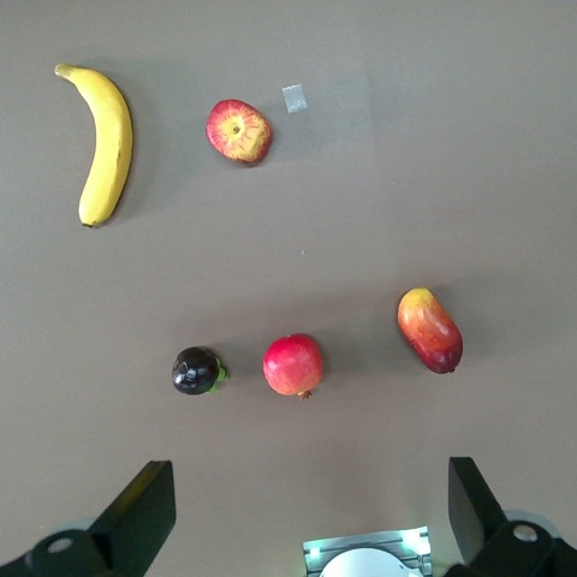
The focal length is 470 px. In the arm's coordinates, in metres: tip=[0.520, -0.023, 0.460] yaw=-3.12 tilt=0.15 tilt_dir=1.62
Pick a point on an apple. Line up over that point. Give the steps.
Apple: pixel (238, 131)
Where the gripper would land: (334, 256)
Error right in the image ≈ -0.105 m
Error up in the image ≈ 0.153 m
Image right, in the arm's axes = (cos(yaw), sin(yaw)) = (cos(-3.12), sin(-3.12)) = (-1.000, -0.022)
Image up, in the arm's axes = (-sin(yaw), cos(yaw)) = (0.022, -1.000)
Move = error right × image right + error up × image up = -0.105 × (-1.000, -0.022) + 0.153 × (0.022, -1.000) = (0.108, -0.151) m
Goal = tip + move = (0.520, -0.023) + (0.108, -0.151) = (0.628, -0.174) m
Distance to move = √(0.108² + (-0.151)²) = 0.186 m
Lined up before moving (within 0.02 m)? 0.186 ≥ 0.02, so no
